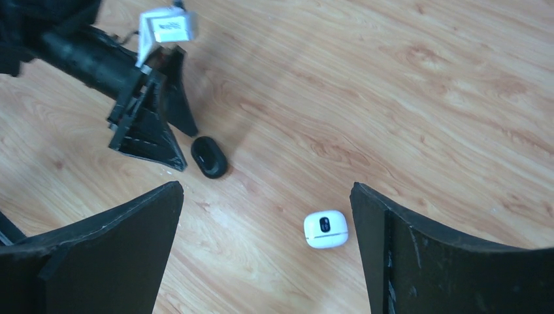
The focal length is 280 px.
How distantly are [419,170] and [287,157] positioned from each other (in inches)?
6.89

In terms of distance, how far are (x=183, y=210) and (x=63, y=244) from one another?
1.148 ft

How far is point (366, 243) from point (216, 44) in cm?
41.9

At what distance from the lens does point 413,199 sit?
359 millimetres

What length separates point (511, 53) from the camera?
0.37 m

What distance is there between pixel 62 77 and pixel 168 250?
518mm

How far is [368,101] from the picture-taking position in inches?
15.50

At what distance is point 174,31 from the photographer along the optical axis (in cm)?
28.3

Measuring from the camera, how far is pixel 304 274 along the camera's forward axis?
0.36 m

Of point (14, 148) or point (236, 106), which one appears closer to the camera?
point (236, 106)

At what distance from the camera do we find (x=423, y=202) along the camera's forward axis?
14.04 inches

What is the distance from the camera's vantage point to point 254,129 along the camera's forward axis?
413 mm

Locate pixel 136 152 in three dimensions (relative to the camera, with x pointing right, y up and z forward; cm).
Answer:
(-15.8, 0.3, 32.1)

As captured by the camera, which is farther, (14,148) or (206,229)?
(14,148)

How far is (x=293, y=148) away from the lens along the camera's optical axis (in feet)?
1.31

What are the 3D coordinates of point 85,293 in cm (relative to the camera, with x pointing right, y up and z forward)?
(-5.2, -3.8, 7.6)

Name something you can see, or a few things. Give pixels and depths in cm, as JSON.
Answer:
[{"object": "black case", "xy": [210, 157], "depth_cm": 39.2}, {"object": "white case", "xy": [326, 229], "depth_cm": 34.7}]

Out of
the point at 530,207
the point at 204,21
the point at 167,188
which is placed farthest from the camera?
the point at 204,21
